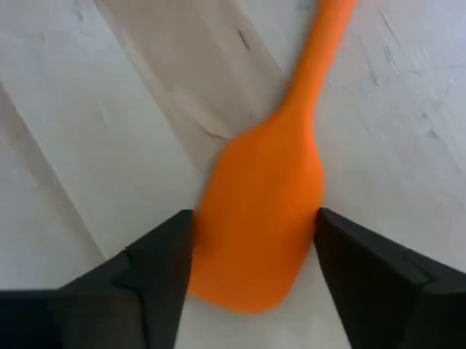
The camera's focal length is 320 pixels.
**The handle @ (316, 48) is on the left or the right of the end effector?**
Right, judging by the image.

